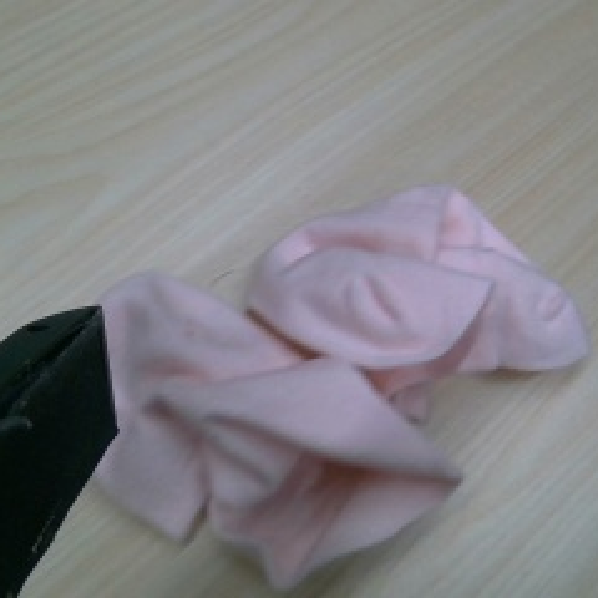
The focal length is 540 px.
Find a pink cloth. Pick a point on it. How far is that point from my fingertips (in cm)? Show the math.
Where the fingertips would meet: pixel (370, 335), depth ≈ 11.4 cm
Pink cloth: pixel (270, 442), depth ≈ 15.1 cm
Ahead = object depth − fingertip depth = 15.1 − 11.4 = 3.7 cm
Right of the fingertips ≈ -2.5 cm
Down from the fingertips ≈ 3.2 cm
Distance = √(ahead² + right² + down²) = √(3.7² + (-2.5)² + 3.2²) = 5.5 cm
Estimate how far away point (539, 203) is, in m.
0.22
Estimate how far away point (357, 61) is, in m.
0.23
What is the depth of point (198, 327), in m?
0.17
